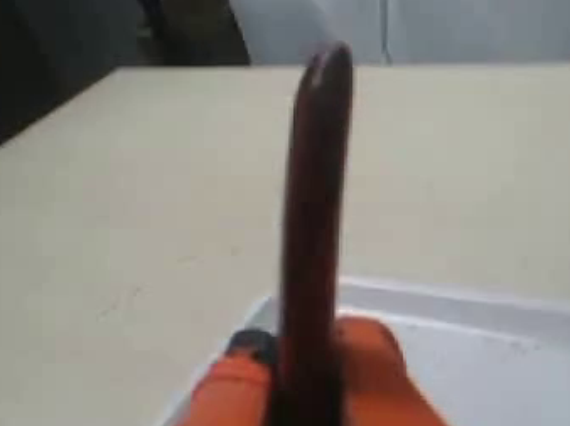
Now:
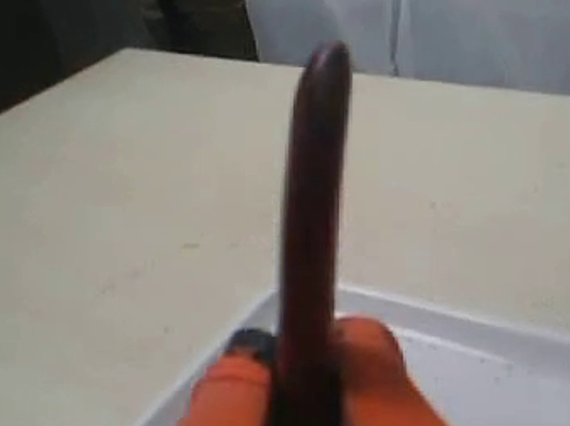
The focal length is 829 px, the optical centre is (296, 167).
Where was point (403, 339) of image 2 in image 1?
[405, 330]
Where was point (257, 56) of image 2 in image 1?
[249, 61]
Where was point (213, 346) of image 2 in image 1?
[214, 353]
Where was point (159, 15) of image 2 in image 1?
[150, 32]
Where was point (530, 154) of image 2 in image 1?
[528, 124]
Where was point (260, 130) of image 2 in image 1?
[254, 133]
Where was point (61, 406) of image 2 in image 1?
out of view
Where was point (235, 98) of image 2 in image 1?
[227, 104]
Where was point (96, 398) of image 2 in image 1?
[100, 421]
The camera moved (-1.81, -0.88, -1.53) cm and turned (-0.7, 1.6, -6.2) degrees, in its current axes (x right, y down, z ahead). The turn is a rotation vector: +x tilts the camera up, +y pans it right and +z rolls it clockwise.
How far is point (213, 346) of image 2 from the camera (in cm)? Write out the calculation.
Same point in image 1: (214, 353)
Lens distortion: small
Without the rotation = (214, 353) rotated by (0.7, -1.6, 6.2) degrees = (172, 332)
Shift in x = 172 - 213 = -41 px
Pixels from centre = 172 - 296 = -124 px
Depth = (focal length × move right - pixels from centre × move ahead) / shift = (829 × (-1.81) - (-124) × (-1.53)) / (-41) = (-1500.49 - 189.72) / (-41) = -1690.21 / (-41) = 41.2 cm
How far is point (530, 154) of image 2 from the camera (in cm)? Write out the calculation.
Same point in image 1: (528, 124)
Lens distortion: small
Without the rotation = (528, 124) rotated by (0.7, -1.6, 6.2) degrees = (507, 138)
Shift in x = 507 - 530 = -23 px
Pixels from centre = 507 - 296 = 211 px
Depth = (focal length × move right - pixels from centre × move ahead) / shift = (829 × (-1.81) - 211 × (-1.53)) / (-23) = (-1500.49 - (-322.83)) / (-23) = -1177.66 / (-23) = 51.2 cm
